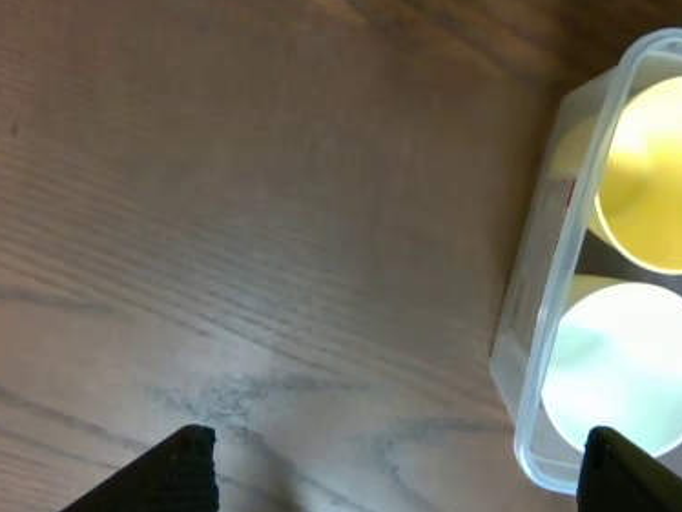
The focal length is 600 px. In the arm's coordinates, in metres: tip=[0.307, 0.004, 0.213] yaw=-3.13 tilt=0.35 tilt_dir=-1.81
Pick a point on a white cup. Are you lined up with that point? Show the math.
White cup: pixel (630, 383)
Where the gripper would land: (350, 261)
Error right in the image ≈ 0.115 m
Error up in the image ≈ -0.039 m
Image right, in the arm's axes = (cos(yaw), sin(yaw)) = (cos(-3.13), sin(-3.13)) = (-1.000, -0.012)
Image up, in the arm's axes = (-sin(yaw), cos(yaw)) = (0.012, -1.000)
Move = error right * image right + error up * image up = 0.115 * (-1.000, -0.012) + (-0.039) * (0.012, -1.000) = (-0.115, 0.038) m
New position = tip + move = (0.307, 0.004) + (-0.115, 0.038) = (0.192, 0.042) m
Length of the move = sqrt((-0.115)^2 + 0.038^2) = 0.121 m
Lined up (within 0.02 m)? 0.121 >= 0.02, so no
